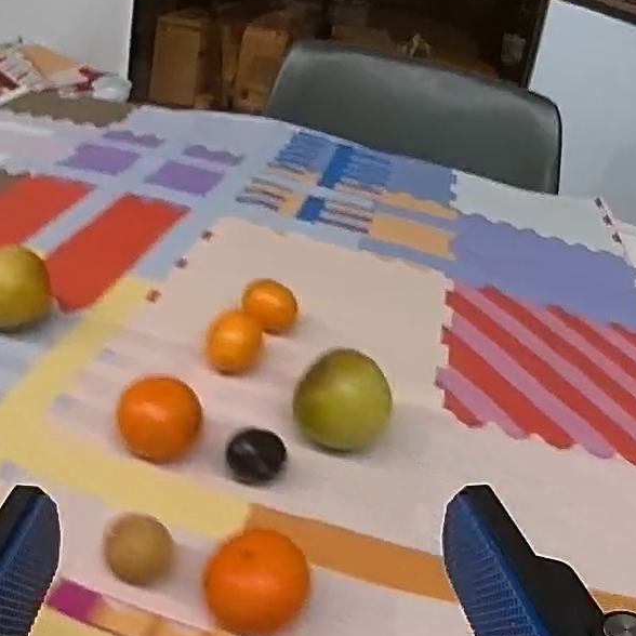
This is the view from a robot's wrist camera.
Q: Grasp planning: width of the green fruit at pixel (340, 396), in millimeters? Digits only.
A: 47
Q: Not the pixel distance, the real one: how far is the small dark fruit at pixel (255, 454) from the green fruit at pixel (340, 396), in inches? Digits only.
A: 1.9
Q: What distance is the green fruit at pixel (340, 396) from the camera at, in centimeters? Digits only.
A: 30.4
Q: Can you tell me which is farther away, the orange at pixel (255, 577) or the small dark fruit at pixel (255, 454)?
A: small dark fruit
